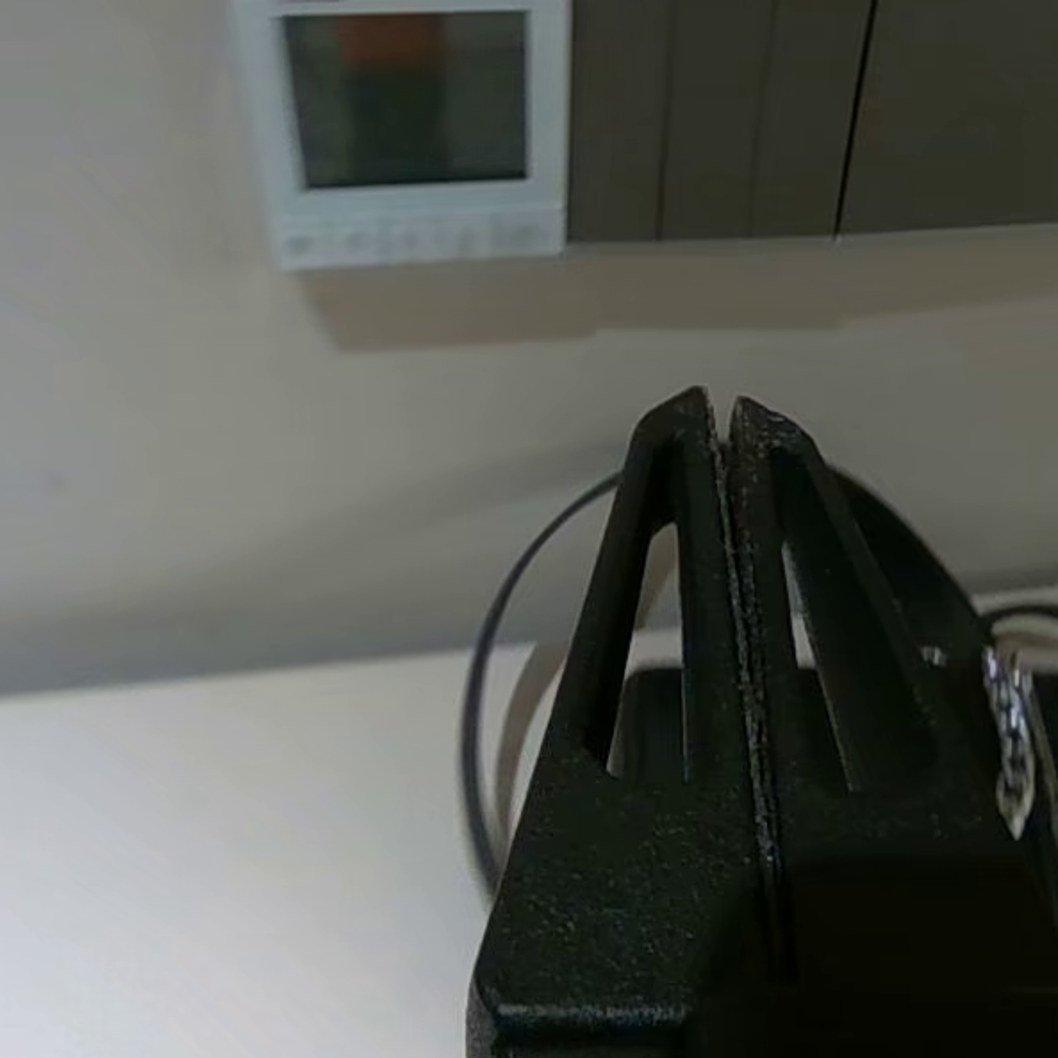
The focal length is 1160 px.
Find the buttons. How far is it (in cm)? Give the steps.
Location: (413, 238)
Edge pixels: (271, 247), (558, 231)
Size in the image = √((558 - 271)² + (247 - 231)²) = 287 px
Physical size ≈ 8.4 cm
Distance from the camera = focal length · physical size / size in the image = 1160 · 8.4 / 287 = 34.0 cm
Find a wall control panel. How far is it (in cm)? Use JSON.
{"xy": [400, 104], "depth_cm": 31.8}
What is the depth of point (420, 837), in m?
0.400
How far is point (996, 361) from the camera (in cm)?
44.2
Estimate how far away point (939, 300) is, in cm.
41.7
